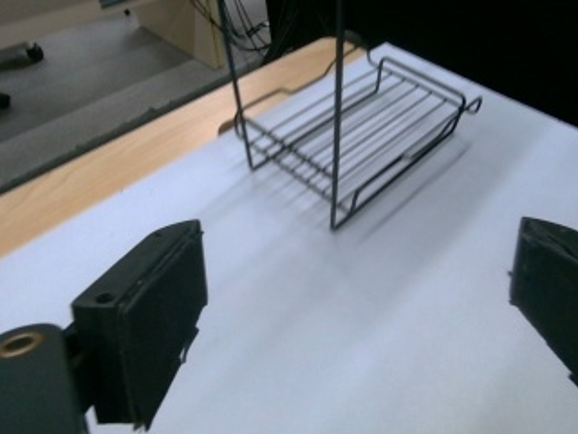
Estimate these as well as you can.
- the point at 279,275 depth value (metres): 0.307
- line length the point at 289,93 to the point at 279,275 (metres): 0.275
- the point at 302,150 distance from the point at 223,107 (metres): 0.137
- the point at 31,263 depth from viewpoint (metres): 0.321
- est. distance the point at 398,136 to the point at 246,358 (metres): 0.275
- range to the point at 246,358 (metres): 0.266
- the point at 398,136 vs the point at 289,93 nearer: point at 398,136
